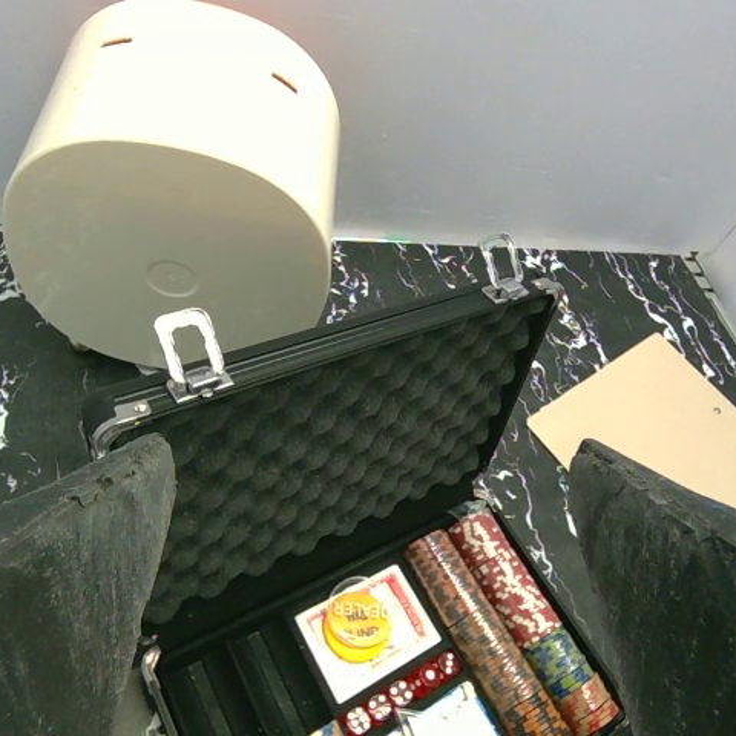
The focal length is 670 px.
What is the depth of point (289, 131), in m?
0.45
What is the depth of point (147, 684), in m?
0.41
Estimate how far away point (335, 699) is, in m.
0.44
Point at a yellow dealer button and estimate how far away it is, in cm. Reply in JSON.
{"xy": [361, 624], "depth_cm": 47.3}
